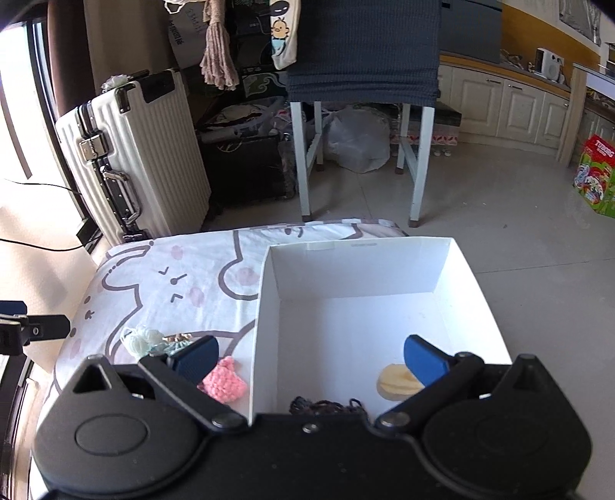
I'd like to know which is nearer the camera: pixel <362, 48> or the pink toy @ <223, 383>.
The pink toy @ <223, 383>
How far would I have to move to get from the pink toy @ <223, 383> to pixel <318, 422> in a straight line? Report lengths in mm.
291 millimetres
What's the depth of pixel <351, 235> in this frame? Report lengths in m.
0.546 metres
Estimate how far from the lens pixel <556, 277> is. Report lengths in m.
0.640 metres
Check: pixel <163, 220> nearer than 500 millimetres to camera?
Nope
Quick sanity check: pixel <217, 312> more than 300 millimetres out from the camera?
Yep
